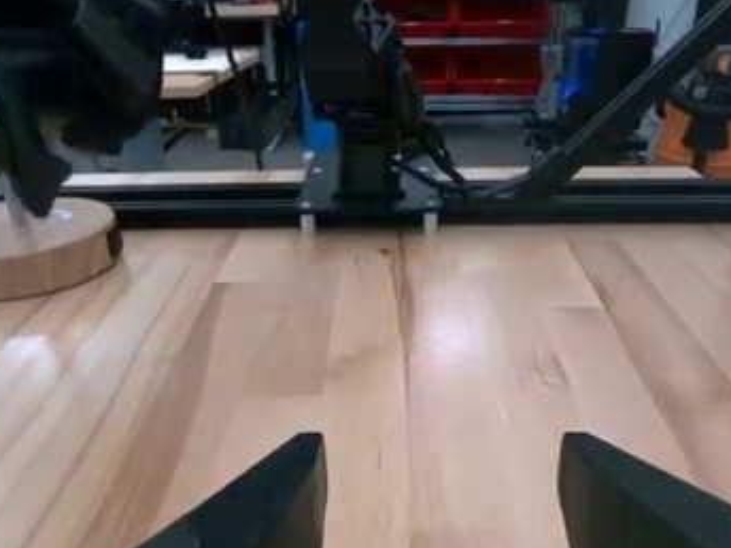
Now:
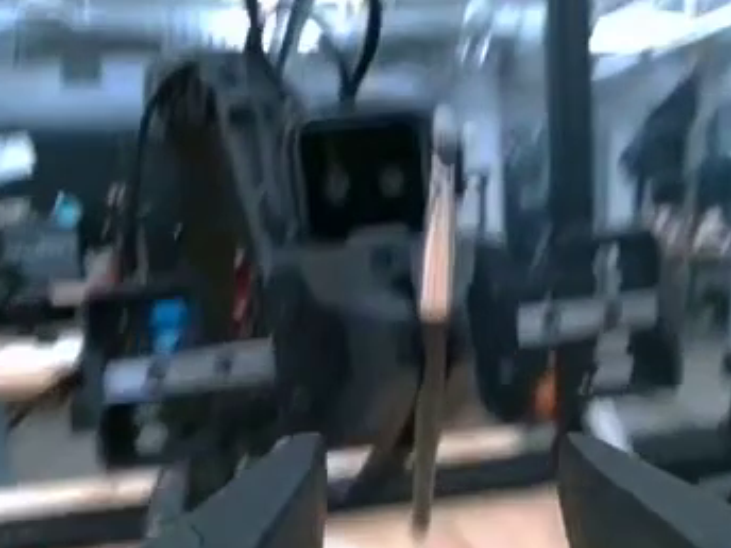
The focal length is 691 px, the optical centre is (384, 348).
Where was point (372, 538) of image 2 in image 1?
[528, 250]
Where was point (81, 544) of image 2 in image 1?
[231, 227]
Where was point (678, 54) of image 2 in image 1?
out of view
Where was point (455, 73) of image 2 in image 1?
out of view
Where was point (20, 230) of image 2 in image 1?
out of view
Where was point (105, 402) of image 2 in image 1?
moved
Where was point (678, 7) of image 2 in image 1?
out of view
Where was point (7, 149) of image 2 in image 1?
out of view
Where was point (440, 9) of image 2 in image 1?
out of view
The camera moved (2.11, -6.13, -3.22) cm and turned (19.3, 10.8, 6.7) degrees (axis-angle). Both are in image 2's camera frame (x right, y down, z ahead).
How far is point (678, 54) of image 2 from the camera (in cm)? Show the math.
Same point in image 1: out of view, so can't triangulate
Depth ≈ 428.2 cm
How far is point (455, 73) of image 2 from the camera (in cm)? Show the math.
Same point in image 1: out of view, so can't triangulate
Depth ≈ 426.4 cm
